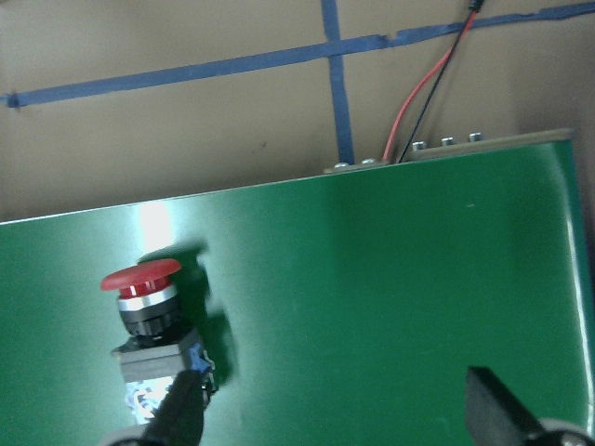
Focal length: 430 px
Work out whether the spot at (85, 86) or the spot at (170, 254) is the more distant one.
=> spot at (85, 86)
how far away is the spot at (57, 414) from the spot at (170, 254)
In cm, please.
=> 11.8
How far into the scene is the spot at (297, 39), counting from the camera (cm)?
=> 29.0
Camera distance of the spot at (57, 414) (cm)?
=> 24.8
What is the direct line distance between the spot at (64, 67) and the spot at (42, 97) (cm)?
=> 2.7
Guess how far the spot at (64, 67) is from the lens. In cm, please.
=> 31.0
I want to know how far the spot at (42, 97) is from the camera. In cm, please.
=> 31.3
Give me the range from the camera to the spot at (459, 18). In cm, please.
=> 27.8
